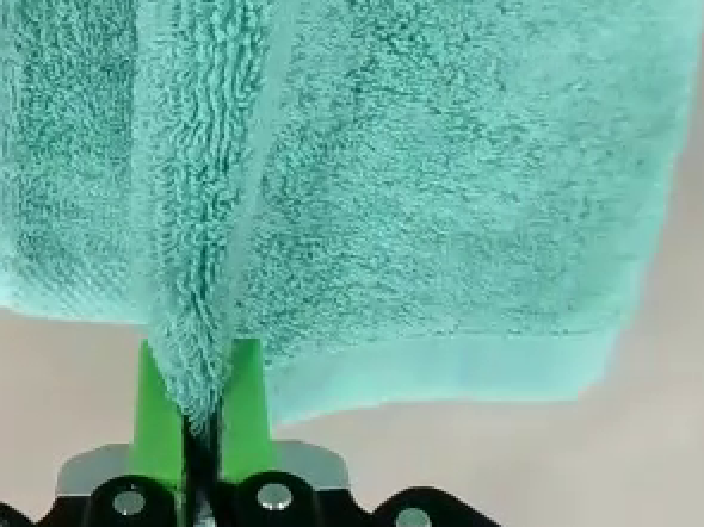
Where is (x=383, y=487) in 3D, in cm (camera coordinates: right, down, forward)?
(1.1, 6.9, 26.3)

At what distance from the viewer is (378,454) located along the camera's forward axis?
255mm

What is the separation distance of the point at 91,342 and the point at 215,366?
3.59 inches

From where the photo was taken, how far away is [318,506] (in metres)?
0.11

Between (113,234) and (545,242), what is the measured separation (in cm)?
10.5

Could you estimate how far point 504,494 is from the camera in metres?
0.28

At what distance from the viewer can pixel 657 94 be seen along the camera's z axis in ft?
0.66

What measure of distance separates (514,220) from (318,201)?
0.05 metres

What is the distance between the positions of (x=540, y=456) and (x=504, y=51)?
0.468ft

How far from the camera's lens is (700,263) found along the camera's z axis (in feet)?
0.81

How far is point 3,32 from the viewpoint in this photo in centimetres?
16.1

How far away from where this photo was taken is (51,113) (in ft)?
0.57

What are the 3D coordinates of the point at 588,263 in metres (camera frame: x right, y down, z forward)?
(0.061, 0.001, 0.220)

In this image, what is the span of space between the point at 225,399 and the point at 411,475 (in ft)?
0.47

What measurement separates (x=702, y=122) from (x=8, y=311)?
0.19 meters

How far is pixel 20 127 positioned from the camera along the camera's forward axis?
0.572 ft

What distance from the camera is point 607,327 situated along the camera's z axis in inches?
9.22

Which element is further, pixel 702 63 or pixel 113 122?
pixel 702 63

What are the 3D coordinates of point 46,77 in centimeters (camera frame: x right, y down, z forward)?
(-6.3, -3.8, 16.8)
